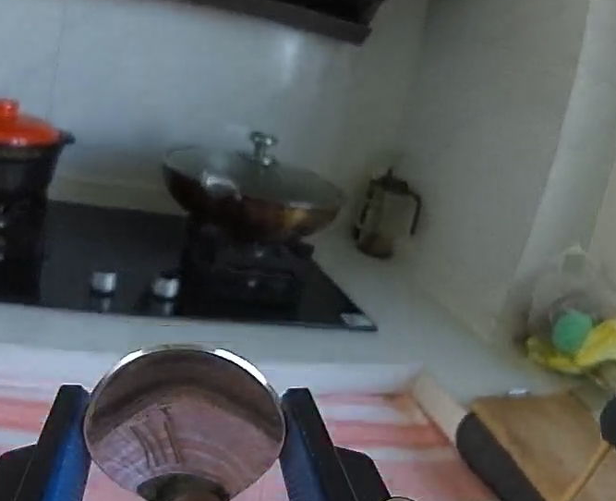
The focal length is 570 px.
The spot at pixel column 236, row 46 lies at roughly 111 cm from the camera.
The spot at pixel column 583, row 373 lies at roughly 90 cm from the camera.
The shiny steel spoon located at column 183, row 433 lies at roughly 10 cm from the camera.
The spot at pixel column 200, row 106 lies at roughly 113 cm from the camera.
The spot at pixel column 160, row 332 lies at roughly 70 cm from the camera.
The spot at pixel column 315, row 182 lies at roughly 96 cm from the camera.
